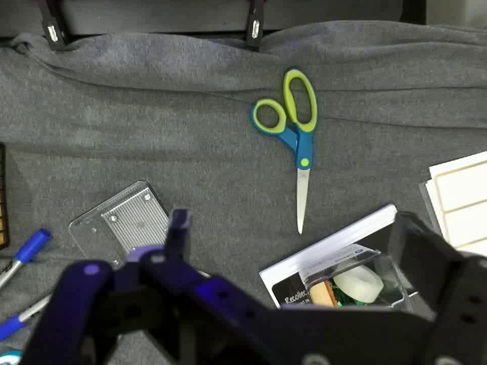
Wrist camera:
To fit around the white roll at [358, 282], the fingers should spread 46 mm.
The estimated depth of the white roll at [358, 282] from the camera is 423 mm.
